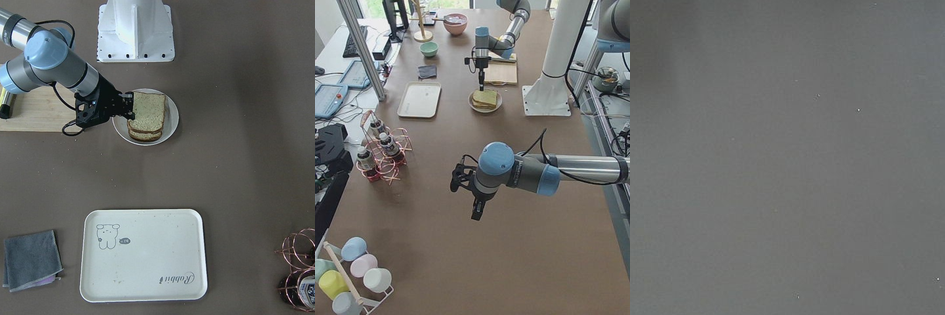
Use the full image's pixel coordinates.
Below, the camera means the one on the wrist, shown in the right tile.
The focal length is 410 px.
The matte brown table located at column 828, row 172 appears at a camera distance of 40 cm.
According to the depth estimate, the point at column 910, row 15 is 43 cm from the camera.
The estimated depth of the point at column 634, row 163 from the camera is 41 cm.
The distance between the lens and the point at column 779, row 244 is 39 cm.
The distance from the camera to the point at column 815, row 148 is 41 cm.
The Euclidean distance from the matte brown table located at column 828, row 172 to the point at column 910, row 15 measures 19 cm.
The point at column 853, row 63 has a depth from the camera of 42 cm.
